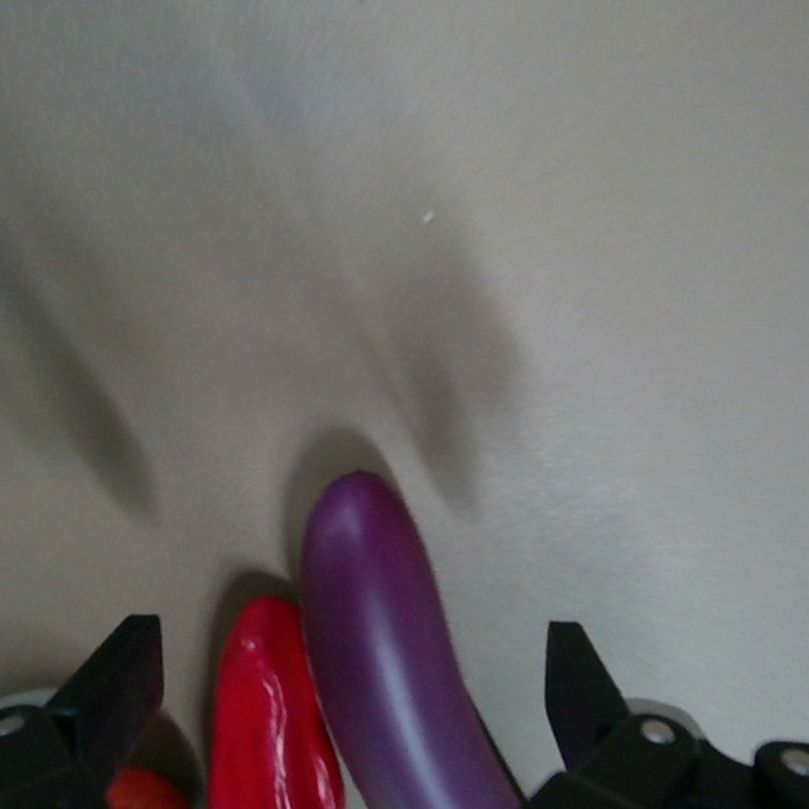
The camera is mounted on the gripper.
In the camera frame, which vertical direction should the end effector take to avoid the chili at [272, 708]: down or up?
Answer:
Up.
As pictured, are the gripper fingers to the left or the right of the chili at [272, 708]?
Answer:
Right.
